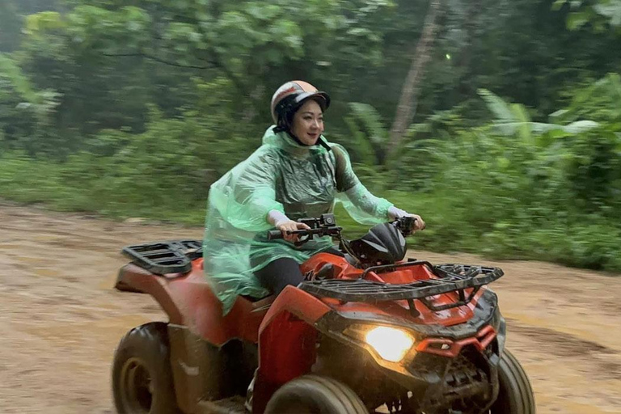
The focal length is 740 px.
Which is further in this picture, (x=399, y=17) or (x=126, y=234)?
(x=399, y=17)

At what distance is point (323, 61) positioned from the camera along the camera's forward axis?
11953 millimetres

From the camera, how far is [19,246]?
27.3 ft

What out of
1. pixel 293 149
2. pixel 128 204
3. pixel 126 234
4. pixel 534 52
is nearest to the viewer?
pixel 293 149

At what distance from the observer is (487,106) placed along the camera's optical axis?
1222 centimetres

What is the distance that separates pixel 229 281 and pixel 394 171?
7.59 meters

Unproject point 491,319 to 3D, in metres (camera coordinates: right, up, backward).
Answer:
(0.73, -0.46, -2.99)

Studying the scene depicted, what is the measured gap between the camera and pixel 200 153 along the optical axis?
38.7ft

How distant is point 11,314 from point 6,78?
11.2 metres

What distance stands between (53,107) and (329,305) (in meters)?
13.8

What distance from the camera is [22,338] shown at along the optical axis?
17.4ft

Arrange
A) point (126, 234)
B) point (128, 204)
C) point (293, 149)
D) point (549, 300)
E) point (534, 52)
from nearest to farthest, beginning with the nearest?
1. point (293, 149)
2. point (549, 300)
3. point (126, 234)
4. point (128, 204)
5. point (534, 52)

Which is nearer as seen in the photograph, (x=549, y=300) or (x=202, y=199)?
(x=549, y=300)

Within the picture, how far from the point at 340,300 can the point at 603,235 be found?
5.89 meters

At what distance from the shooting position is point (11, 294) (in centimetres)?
644

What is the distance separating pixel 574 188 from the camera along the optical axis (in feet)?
28.7

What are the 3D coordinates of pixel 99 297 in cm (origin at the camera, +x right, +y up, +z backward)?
(-186, -80, -649)

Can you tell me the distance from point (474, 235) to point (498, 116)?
9.44 ft

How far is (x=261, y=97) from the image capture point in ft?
40.2

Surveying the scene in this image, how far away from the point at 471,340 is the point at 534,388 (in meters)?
1.88

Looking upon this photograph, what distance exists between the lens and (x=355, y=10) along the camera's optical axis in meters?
12.3

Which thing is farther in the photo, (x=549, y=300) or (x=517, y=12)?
(x=517, y=12)

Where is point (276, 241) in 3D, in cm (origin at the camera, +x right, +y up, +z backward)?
(-16, -16, -348)
